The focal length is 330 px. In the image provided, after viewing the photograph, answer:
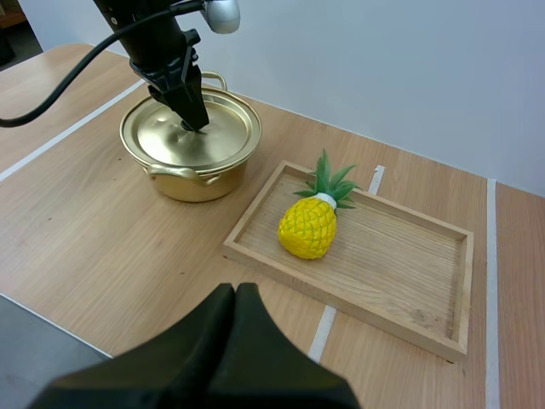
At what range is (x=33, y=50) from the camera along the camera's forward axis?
6.614 feet

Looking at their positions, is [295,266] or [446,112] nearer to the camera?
[295,266]

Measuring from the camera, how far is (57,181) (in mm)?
433

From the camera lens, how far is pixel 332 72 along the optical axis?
50.2 cm

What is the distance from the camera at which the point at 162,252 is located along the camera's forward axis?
378 millimetres

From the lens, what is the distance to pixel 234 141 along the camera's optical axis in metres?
0.404

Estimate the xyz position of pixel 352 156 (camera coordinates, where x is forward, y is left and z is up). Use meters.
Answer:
(0.518, -0.122, 0.079)

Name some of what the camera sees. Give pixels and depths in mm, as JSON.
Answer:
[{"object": "wooden tray", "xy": [409, 256], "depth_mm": 394}, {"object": "toy pineapple", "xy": [308, 223], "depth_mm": 341}]

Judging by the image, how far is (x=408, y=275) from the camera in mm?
377

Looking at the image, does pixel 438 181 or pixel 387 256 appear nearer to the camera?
pixel 387 256

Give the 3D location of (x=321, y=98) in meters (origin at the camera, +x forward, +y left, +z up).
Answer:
(0.541, -0.076, 0.178)

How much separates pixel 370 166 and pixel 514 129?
0.641 feet

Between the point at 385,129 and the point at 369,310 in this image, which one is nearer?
the point at 369,310

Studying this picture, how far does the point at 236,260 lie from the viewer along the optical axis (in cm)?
37.6

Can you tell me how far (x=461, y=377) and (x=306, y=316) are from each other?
0.158 metres

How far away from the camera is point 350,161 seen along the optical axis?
510mm

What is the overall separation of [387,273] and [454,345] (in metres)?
0.095

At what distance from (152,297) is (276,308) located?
0.129 metres
